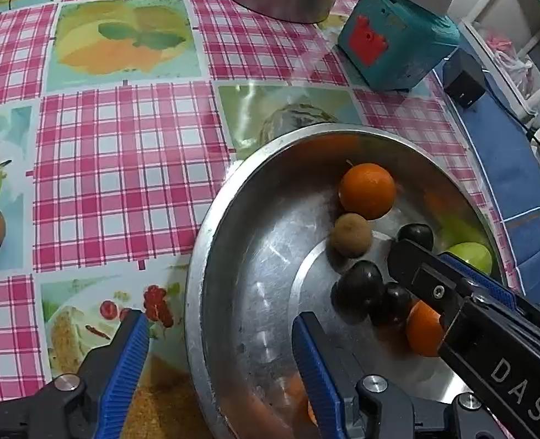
### What's the range from the camera to the spot at [407, 349]?
Approx. 203 mm.

### Can you tell how far the spot at [468, 165] is from the camera?
Approx. 297 mm.

### Do you think the spot at [8, 229] or the spot at [118, 400] is closer to the camera?
The spot at [118, 400].

### What's the depth of the spot at [408, 74] in this frame?
Approx. 269 mm.

### Estimate the camera's range to the spot at [26, 118].
Approx. 175 mm.

### What's the range from the camera to the spot at [165, 334]?
Approx. 162 mm.

### Estimate the real-world distance between the spot at [26, 118] and the spot at [118, 400].
Approx. 198 mm.

